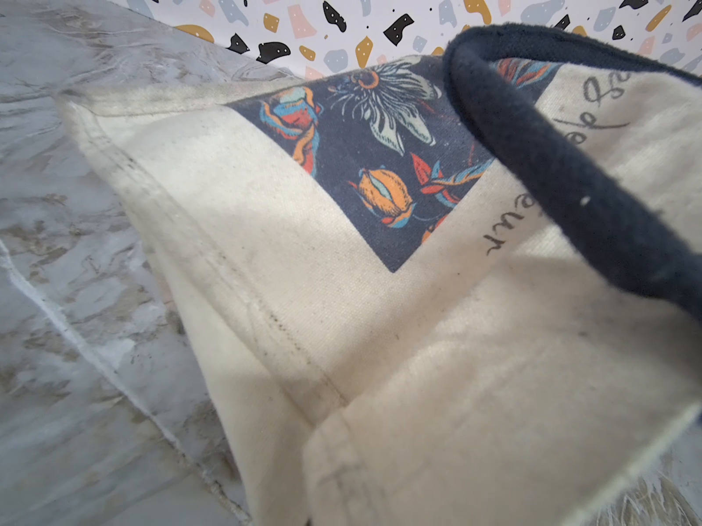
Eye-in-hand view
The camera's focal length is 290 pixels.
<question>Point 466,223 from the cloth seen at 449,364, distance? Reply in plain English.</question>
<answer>The distance of point 466,223 from the cloth seen at 449,364 is about 0.072 m.</answer>
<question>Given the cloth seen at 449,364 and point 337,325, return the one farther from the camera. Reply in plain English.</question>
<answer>Of the two, the cloth seen at 449,364 and point 337,325, the farther is point 337,325.</answer>
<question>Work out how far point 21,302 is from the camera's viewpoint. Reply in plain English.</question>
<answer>The depth at point 21,302 is 0.184 m.</answer>
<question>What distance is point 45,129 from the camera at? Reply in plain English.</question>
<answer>Along the camera's viewing axis, point 45,129 is 0.258 m out.</answer>
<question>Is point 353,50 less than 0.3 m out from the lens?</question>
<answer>Nope.</answer>
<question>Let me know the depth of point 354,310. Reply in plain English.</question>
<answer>The distance between the lens and point 354,310 is 0.103 m.</answer>
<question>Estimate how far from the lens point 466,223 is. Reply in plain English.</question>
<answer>The range from the camera to point 466,223 is 0.126 m.</answer>
